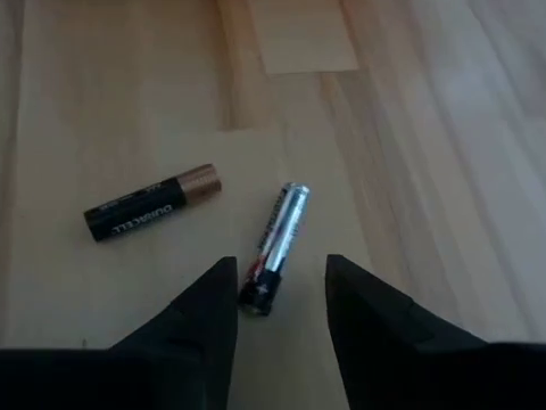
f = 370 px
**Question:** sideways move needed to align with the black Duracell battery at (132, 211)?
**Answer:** Left by 42 mm

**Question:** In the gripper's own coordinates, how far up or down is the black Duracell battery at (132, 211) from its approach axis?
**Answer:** Up by 15 mm

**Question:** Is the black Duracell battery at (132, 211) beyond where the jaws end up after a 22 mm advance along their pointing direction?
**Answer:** No

